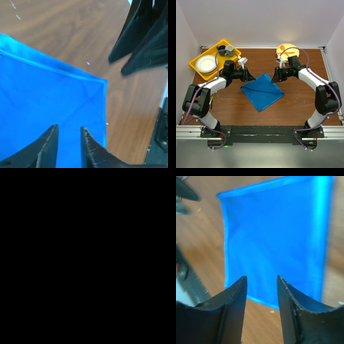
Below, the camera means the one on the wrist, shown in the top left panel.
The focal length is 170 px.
1. The napkin at (40, 108) closer than 30 centimetres to the fingertips? (Y/N)
Y
